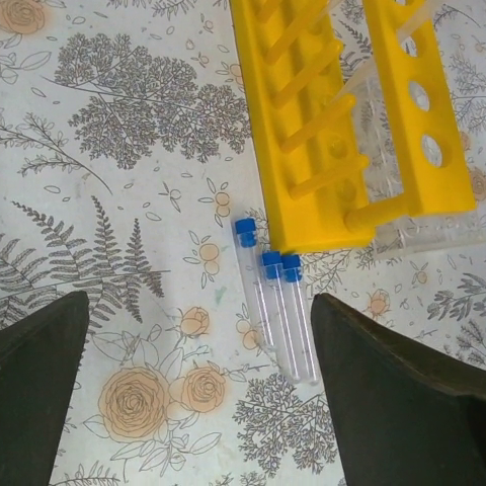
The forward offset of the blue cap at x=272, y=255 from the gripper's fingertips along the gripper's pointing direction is 93 millimeters.
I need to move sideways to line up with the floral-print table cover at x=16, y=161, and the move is 105 millimeters left.
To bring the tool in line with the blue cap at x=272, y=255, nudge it right.
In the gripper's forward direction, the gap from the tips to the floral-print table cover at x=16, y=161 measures 112 millimeters.
